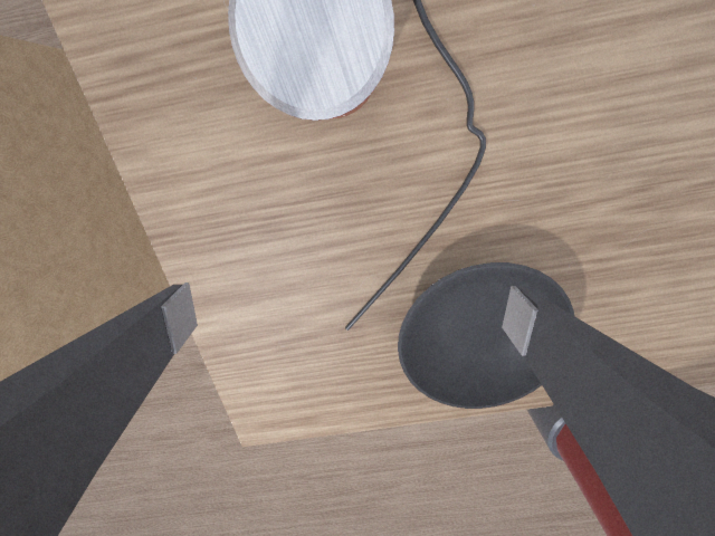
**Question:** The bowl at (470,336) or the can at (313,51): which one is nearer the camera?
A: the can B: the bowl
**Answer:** A

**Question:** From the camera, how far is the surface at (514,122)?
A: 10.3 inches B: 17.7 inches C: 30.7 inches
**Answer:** A

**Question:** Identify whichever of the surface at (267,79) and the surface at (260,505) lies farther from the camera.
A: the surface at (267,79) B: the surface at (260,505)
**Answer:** B

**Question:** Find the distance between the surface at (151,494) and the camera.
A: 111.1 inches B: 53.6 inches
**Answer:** B

